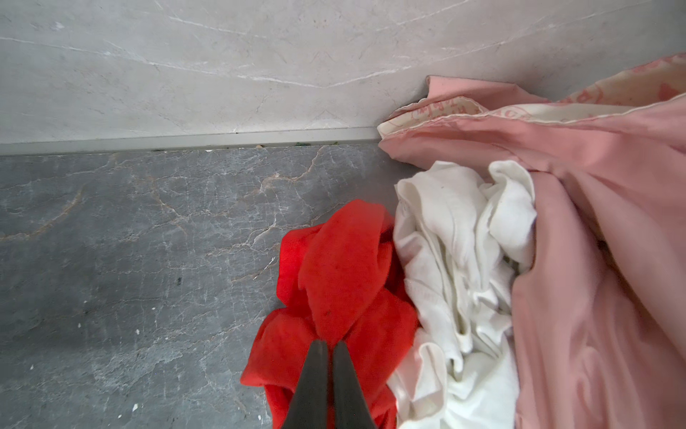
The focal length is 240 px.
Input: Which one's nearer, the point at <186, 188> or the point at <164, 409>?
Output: point at <164, 409>
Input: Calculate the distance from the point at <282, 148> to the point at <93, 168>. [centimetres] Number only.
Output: 27.3
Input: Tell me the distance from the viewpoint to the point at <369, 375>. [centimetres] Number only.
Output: 11.0
